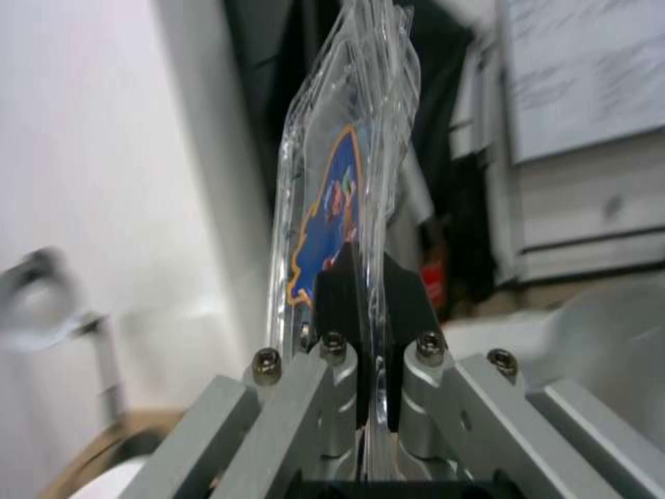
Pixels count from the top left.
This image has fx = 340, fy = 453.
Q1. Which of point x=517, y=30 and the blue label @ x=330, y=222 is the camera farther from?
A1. The farther one is point x=517, y=30.

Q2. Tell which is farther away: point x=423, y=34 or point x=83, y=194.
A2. point x=423, y=34

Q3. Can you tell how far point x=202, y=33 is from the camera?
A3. About 76.2 cm.

